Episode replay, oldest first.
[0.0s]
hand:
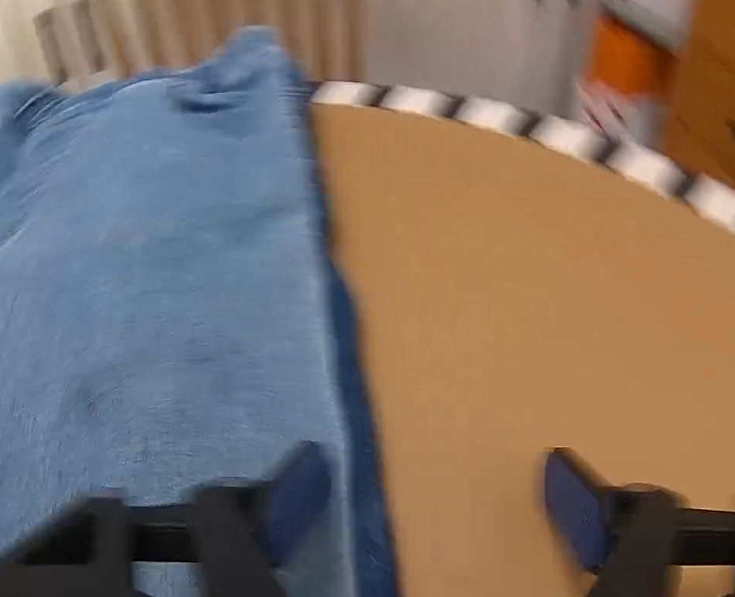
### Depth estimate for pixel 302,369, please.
0.183 metres

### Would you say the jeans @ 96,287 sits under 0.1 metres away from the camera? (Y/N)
N

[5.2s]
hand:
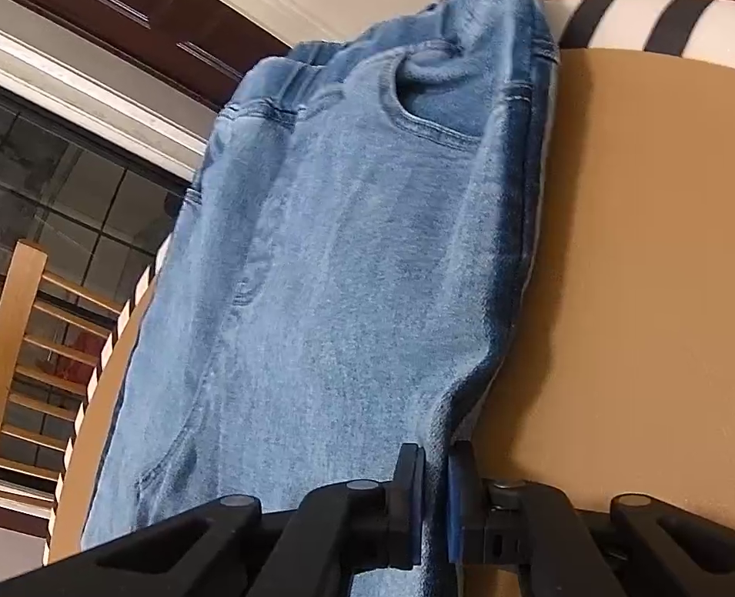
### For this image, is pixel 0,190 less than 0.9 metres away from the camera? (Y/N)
N

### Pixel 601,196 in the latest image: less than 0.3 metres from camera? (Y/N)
Y

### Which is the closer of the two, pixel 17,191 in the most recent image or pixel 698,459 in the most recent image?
pixel 698,459 in the most recent image

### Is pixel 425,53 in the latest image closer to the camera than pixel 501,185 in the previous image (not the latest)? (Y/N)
Y

